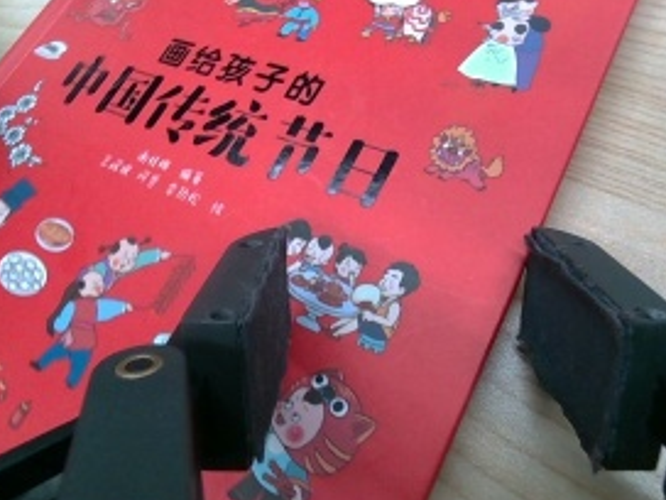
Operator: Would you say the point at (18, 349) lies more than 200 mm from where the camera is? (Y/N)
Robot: N
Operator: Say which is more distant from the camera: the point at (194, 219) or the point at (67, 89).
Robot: the point at (67, 89)
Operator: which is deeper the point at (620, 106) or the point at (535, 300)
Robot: the point at (620, 106)
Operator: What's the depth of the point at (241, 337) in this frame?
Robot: about 65 mm
